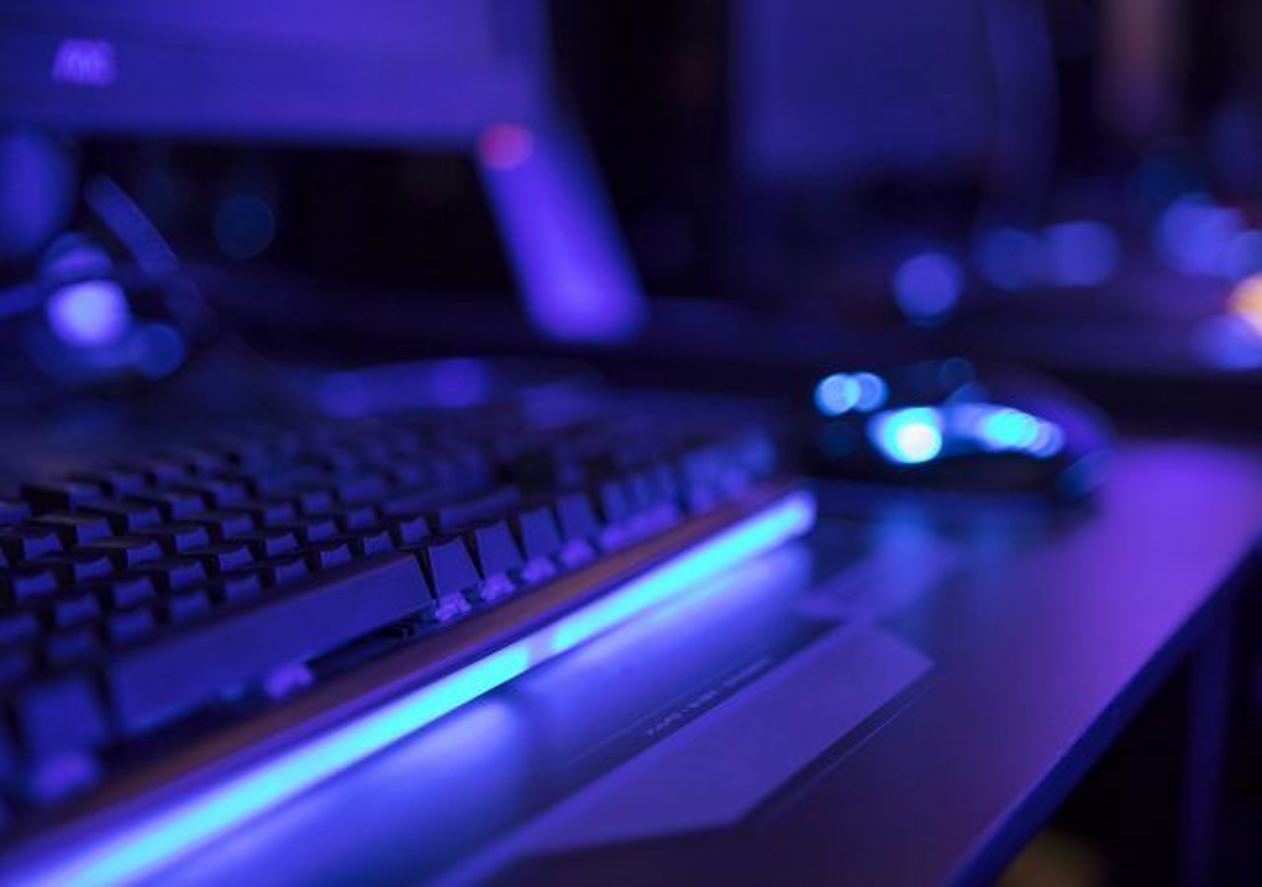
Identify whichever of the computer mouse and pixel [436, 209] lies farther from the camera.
Pixel [436, 209] is the farther one.
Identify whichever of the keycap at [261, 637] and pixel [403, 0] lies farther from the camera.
Probably pixel [403, 0].
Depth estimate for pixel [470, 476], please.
Estimated at 669 mm.
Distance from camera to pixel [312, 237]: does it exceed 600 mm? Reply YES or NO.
YES
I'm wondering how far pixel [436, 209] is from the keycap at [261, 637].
Looks like 547 mm.
